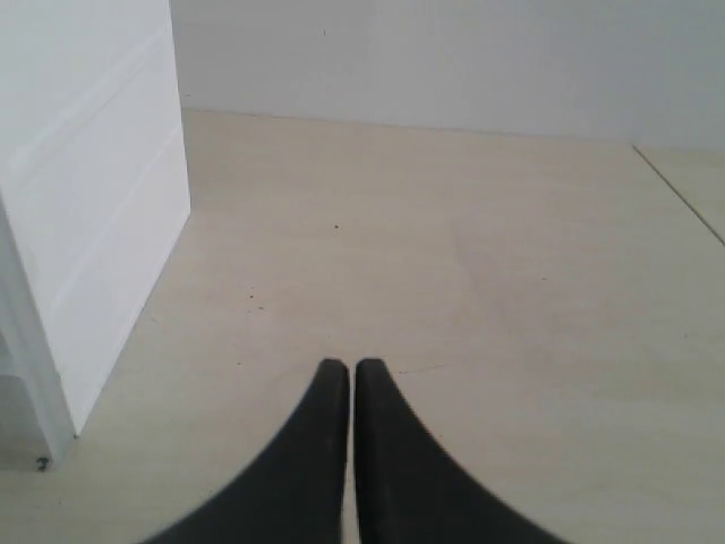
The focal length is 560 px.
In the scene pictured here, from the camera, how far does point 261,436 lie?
0.981 ft

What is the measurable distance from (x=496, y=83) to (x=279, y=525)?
0.59 m

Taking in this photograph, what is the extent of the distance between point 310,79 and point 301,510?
0.58 meters

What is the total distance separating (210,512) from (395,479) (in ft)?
0.08

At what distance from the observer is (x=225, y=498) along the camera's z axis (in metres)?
0.07

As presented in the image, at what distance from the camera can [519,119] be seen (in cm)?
62.3

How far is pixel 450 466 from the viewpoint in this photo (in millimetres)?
78

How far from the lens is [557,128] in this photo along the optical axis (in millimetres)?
628

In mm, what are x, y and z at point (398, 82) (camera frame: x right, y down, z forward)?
(40, -178, 599)

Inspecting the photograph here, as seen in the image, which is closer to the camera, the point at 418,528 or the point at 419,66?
the point at 418,528

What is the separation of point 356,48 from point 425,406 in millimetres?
394

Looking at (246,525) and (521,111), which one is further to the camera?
(521,111)

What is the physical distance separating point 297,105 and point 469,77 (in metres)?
0.19

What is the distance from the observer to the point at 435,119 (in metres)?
0.63

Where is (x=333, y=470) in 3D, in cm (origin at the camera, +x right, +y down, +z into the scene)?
(-0.4, 3.0, 7.6)

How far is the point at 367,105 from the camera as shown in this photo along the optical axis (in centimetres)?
61.9

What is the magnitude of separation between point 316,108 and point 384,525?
59.5cm

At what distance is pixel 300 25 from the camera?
568 mm

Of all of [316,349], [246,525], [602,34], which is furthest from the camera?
[602,34]

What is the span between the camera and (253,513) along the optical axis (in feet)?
0.21

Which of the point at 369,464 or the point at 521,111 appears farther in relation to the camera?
the point at 521,111

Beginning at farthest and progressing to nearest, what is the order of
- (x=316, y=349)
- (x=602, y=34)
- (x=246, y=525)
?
(x=602, y=34), (x=316, y=349), (x=246, y=525)

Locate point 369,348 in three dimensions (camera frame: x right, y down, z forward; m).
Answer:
(0.006, 0.064, 0.357)
